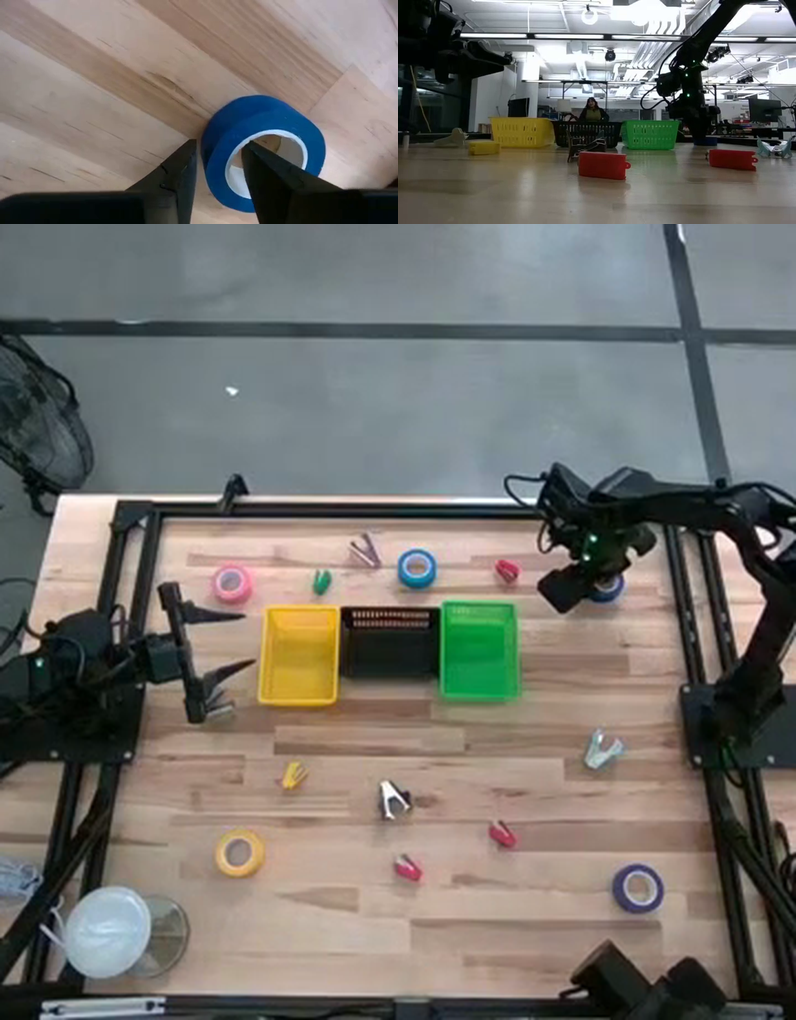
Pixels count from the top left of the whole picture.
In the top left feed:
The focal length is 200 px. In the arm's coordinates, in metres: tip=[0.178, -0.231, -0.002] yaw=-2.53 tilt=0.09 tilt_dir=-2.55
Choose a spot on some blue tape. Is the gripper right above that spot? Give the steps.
Blue tape: pixel (249, 118)
Spot straight below the gripper: (221, 146)
Offset right in the picture ~ 0.009 m
Offset up in the picture ~ 0.022 m
Picture right, in the arm's axes = (cos(yaw), sin(yaw)) = (cos(-2.53), sin(-2.53)) = (-0.819, -0.574)
Picture up, in the arm's axes = (-sin(yaw), cos(yaw)) = (0.574, -0.819)
Move = offset right * picture right + offset up * picture up = 0.009 * (-0.819, -0.574) + 0.022 * (0.574, -0.819) = (0.005, -0.023) m
Goal = tip + move = (0.178, -0.231) + (0.005, -0.023) = (0.183, -0.254) m
Length of the move = sqrt(0.005**2 + (-0.023)**2) = 0.024 m
Lined up (within 0.02 m)? 0.024 >= 0.02, so no
